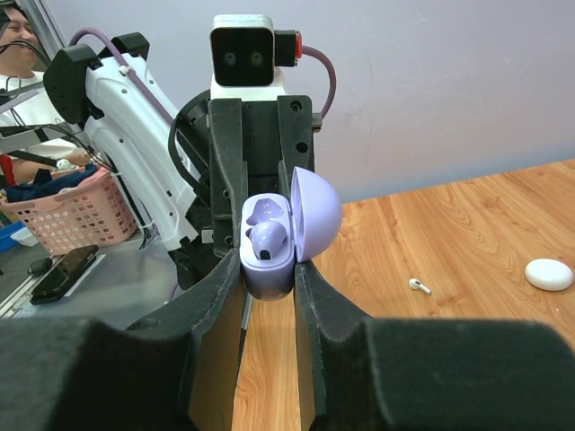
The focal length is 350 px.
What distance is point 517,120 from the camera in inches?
27.02

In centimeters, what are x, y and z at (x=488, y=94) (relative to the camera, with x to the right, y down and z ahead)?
(39.2, -22.8, 66.6)

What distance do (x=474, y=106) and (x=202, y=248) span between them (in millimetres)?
586

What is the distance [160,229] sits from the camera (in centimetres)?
46.1

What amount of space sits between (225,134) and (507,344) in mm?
198

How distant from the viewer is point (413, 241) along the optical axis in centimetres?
59.2

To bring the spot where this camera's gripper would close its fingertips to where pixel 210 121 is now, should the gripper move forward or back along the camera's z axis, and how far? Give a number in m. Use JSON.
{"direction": "forward", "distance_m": 0.068}

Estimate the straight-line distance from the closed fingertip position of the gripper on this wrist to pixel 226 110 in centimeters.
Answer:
11.4

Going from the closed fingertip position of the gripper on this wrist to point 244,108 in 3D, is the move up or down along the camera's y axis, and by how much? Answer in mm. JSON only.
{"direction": "up", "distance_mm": 89}

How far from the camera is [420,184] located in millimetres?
763

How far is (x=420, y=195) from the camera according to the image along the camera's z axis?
2.342 feet

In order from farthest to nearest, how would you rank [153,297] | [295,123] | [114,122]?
[153,297] → [114,122] → [295,123]

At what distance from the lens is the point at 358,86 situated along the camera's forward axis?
67.4 cm

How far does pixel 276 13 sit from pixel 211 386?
670mm

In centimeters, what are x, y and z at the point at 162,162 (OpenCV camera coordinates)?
(-13.5, -5.5, 38.4)

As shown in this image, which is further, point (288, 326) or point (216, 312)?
point (288, 326)

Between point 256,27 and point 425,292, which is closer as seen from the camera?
point 256,27

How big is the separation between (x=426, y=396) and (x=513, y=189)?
745mm

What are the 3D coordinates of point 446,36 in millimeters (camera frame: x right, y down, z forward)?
(292, -319, 623)

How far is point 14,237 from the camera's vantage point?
1.68m

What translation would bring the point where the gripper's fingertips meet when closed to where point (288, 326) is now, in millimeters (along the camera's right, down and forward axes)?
(12, 142, 348)

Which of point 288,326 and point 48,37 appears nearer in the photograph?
point 288,326

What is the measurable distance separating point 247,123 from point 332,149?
1.724 ft

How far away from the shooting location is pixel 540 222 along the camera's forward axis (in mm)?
552

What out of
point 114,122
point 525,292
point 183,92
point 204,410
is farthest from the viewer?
point 183,92

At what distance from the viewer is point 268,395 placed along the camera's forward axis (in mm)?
411

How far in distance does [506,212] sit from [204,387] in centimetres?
65.6
